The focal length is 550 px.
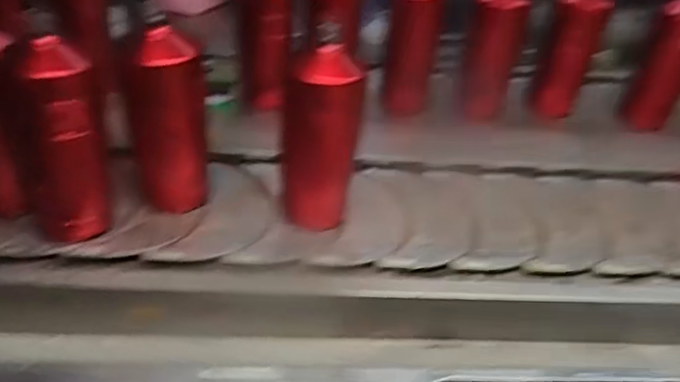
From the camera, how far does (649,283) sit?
0.580m

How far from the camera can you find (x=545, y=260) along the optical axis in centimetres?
58.6

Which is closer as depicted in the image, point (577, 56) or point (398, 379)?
point (398, 379)

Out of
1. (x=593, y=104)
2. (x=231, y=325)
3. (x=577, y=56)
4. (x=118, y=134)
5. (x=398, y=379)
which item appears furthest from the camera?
(x=593, y=104)

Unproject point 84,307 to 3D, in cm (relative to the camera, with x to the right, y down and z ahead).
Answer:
(-25.5, 11.7, 54.8)

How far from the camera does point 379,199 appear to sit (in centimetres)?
65.6

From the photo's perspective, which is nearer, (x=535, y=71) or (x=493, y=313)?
(x=493, y=313)

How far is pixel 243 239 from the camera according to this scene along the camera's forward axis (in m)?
0.588

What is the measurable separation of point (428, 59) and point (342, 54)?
305 mm

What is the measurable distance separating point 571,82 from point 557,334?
16.92 inches

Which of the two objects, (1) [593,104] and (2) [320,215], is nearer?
(2) [320,215]

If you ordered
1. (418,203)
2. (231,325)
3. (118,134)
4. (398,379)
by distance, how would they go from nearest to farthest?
(398,379), (231,325), (118,134), (418,203)

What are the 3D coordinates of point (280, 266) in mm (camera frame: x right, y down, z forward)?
(-60, 76, 551)

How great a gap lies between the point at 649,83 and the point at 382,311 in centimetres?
59.7

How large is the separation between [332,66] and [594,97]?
24.22 inches

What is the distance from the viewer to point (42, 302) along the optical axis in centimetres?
54.6

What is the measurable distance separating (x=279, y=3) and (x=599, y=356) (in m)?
0.575

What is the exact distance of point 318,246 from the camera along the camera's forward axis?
0.571 m

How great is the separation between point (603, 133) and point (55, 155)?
2.472 feet

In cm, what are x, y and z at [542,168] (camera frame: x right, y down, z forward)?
(27.2, -3.0, 73.5)

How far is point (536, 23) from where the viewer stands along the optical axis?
0.812m

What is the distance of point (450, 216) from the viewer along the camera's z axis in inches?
25.37

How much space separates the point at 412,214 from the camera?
25.30 inches
